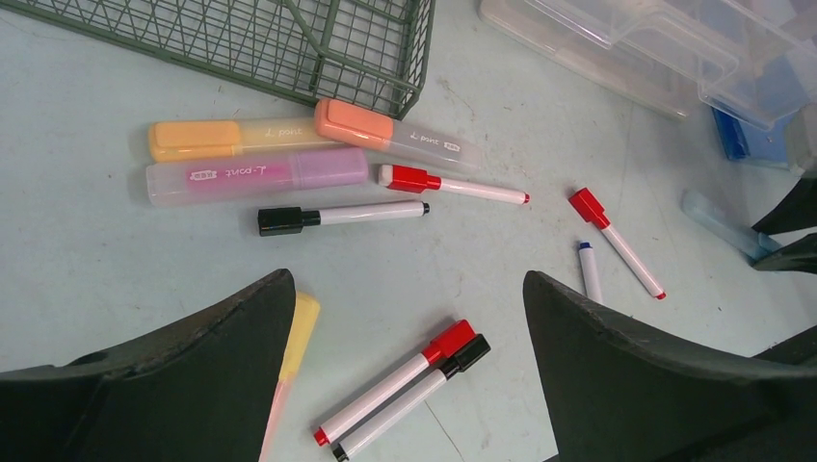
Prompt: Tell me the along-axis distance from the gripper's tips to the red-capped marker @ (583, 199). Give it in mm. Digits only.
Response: 137

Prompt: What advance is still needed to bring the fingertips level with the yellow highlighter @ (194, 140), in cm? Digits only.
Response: 9.7

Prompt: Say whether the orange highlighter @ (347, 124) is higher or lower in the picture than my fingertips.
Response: Higher.

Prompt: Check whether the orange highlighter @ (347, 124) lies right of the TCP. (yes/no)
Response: No.

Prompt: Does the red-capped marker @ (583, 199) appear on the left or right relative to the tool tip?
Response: right

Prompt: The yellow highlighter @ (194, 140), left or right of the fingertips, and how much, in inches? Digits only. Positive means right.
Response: -4.5

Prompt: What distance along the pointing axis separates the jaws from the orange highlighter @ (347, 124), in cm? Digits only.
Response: 11.9

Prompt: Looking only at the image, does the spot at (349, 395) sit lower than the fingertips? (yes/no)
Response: Yes.

